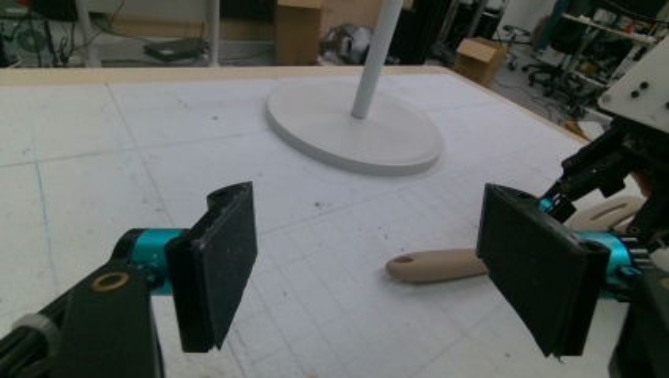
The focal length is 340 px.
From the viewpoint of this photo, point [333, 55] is 260 cm away.
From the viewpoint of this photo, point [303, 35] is 223 cm away.
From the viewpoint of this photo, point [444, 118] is 49 cm away.
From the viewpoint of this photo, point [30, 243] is 20 cm away.
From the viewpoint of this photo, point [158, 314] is 18 cm away.
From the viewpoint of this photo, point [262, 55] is 243 cm away.
